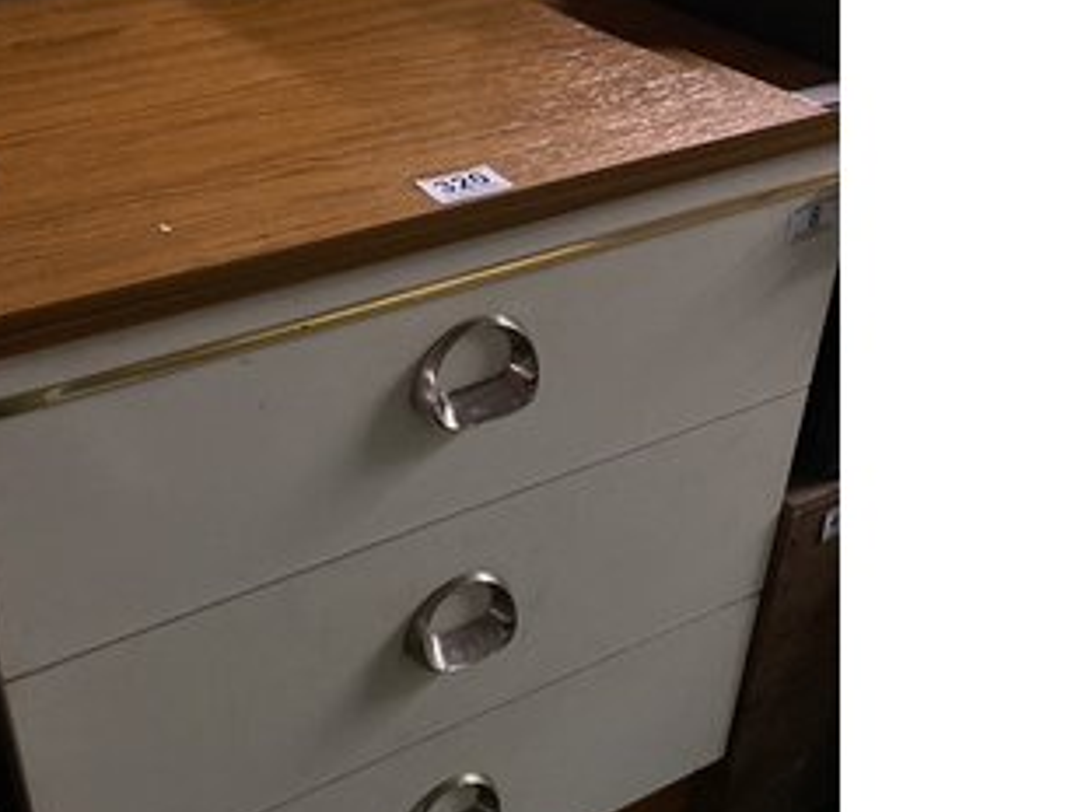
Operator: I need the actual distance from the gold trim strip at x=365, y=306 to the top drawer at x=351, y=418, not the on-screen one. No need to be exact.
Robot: approximately 7 centimeters
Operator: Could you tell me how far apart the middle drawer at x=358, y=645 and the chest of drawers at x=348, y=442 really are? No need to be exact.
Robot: approximately 15 centimeters
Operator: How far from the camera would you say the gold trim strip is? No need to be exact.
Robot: approximately 97 centimeters
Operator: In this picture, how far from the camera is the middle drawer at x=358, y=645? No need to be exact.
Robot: approximately 110 centimeters
